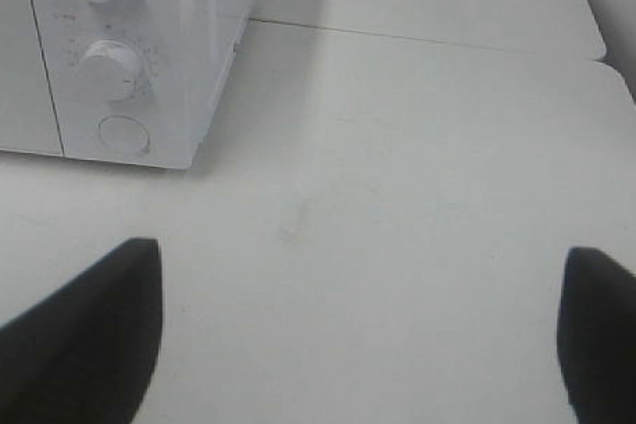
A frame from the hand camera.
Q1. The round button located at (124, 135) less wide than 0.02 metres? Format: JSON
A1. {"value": false}

